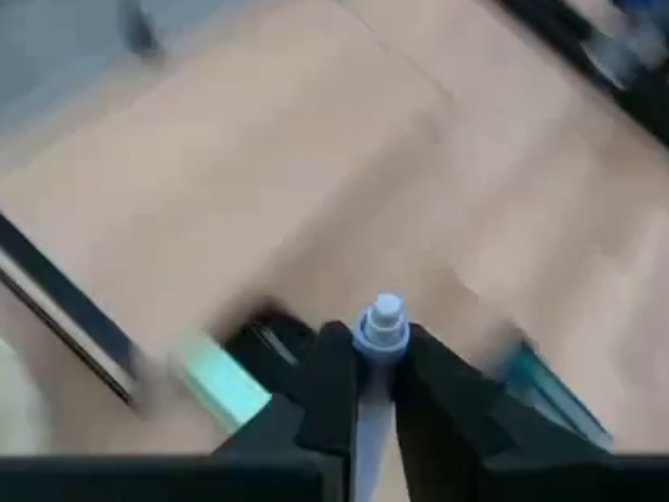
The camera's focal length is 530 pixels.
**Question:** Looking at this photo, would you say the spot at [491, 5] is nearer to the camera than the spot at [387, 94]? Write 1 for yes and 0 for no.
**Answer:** 0

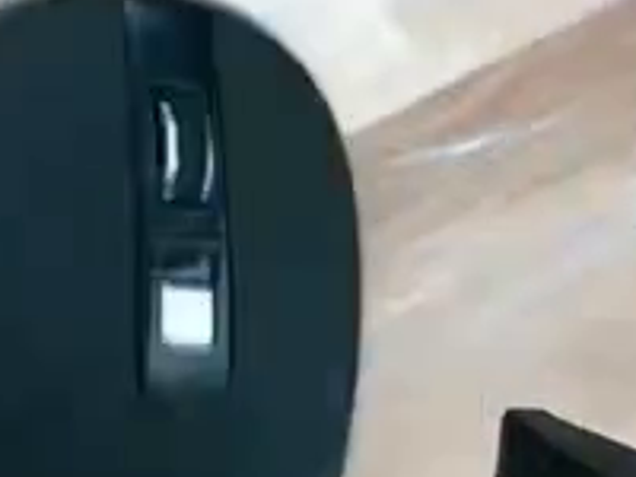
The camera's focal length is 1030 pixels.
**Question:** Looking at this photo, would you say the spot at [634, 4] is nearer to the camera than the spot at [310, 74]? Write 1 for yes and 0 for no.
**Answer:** 0

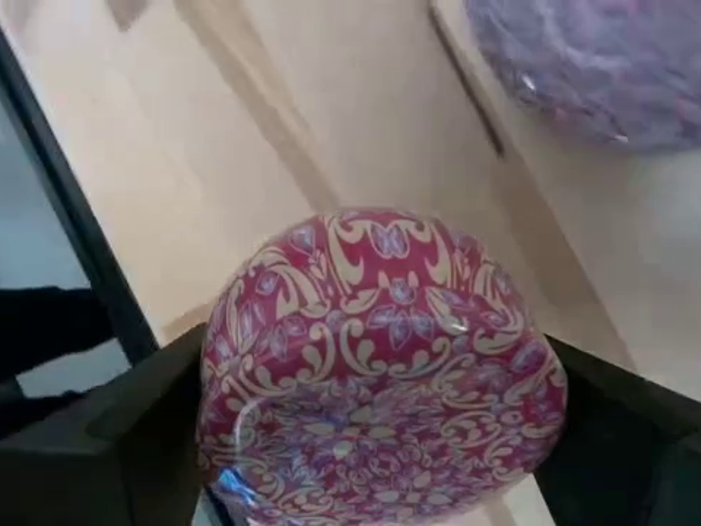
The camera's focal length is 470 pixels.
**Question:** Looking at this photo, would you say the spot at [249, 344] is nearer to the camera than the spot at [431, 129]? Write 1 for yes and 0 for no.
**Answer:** 1

